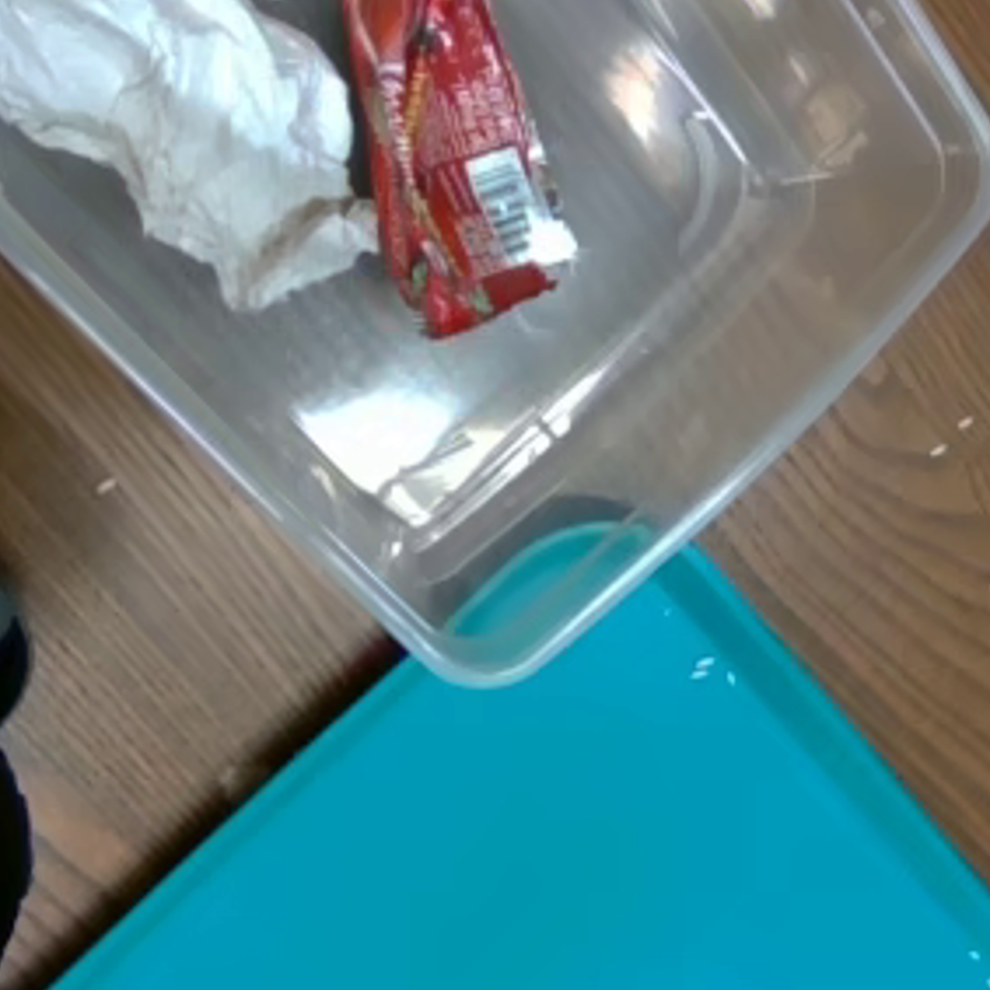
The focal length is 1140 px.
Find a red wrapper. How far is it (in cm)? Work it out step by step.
Location: (477, 243)
Edge pixels: (357, 89), (502, 50)
Apparent size = √((502 - 357)² + (89 - 50)²) = 150 px
Physical size ≈ 4.1 cm
Distance from the camera = focal length × physical size / apparent size = 1140 × 4.1 / 150 = 31.2 cm
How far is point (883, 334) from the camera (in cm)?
27.1
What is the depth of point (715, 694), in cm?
38.7
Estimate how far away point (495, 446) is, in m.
0.352
